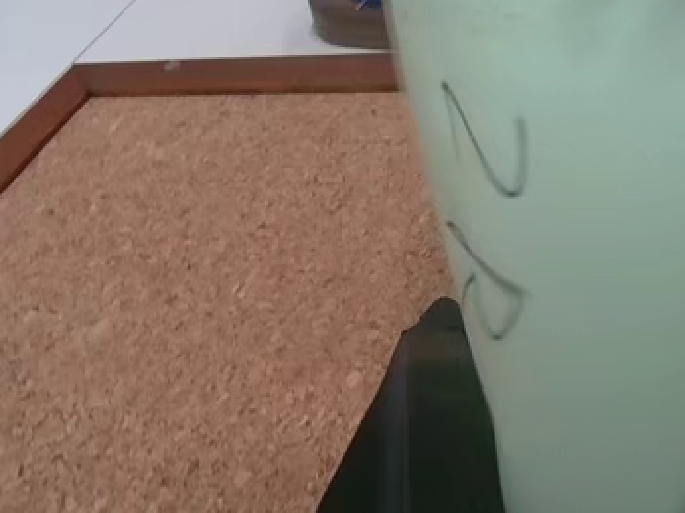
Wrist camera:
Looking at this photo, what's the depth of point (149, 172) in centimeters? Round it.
22 cm
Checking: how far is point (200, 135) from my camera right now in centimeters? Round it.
23 cm
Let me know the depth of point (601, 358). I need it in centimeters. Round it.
8 cm
